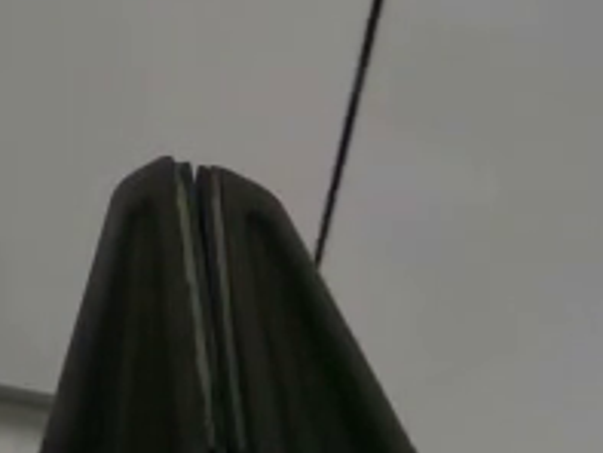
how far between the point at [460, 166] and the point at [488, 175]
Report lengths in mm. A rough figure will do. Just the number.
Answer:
16
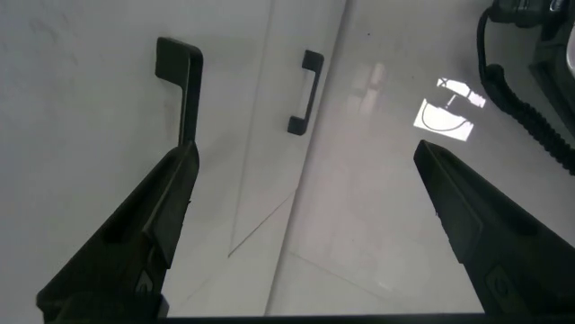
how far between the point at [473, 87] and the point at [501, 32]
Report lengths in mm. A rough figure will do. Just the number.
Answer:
86
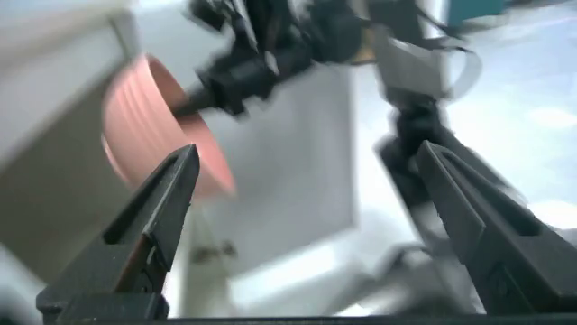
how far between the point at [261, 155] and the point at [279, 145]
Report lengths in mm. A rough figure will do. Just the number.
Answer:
45
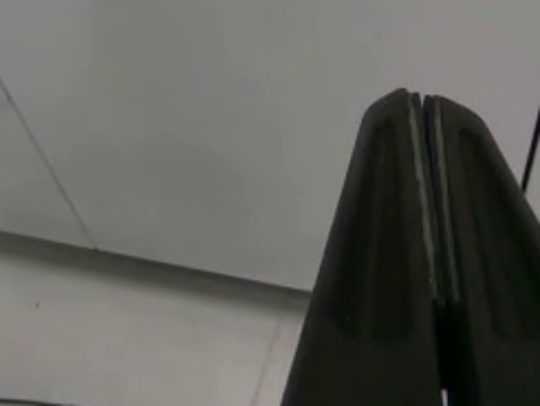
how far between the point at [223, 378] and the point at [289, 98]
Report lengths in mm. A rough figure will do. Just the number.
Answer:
389
